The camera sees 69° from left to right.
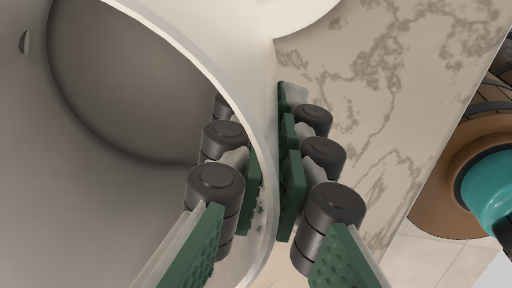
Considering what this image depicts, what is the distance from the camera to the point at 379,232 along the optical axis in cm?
60.1

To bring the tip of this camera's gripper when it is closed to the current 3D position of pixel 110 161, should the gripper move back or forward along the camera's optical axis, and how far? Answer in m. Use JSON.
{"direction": "forward", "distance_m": 0.033}

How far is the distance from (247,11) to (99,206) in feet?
0.334

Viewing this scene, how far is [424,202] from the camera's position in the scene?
877mm

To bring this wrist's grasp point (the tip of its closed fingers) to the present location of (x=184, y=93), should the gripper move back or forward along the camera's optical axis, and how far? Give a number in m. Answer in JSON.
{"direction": "forward", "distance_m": 0.022}

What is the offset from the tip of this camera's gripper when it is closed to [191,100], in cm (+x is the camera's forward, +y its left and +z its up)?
(2.4, 3.5, 1.1)

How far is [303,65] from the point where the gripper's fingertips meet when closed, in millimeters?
323

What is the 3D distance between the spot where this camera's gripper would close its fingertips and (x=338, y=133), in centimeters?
37.2

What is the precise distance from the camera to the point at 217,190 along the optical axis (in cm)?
8.9

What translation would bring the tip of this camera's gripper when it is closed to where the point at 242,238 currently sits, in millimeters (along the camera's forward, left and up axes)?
(-32, 9, -39)

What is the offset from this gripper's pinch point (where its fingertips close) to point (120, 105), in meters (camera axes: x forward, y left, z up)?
(0.027, 0.069, 0.009)

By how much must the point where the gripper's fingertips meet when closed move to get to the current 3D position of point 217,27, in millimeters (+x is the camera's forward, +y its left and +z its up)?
(-64, 14, 17)

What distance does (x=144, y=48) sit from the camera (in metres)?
0.161

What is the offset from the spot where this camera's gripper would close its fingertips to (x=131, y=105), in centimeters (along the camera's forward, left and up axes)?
(2.7, 6.4, 0.9)

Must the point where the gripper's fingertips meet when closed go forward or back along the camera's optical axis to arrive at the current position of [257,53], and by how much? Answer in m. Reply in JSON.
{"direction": "back", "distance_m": 0.042}

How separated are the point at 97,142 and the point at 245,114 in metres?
0.134

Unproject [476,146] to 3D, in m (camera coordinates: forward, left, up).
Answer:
(0.764, -0.452, -0.005)

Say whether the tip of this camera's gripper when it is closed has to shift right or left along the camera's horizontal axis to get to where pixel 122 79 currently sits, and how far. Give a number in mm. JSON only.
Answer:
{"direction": "left", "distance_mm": 66}

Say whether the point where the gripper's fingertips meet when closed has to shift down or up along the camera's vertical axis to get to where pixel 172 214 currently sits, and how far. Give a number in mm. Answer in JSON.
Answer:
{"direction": "down", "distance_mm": 40}

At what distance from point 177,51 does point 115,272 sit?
0.092 metres
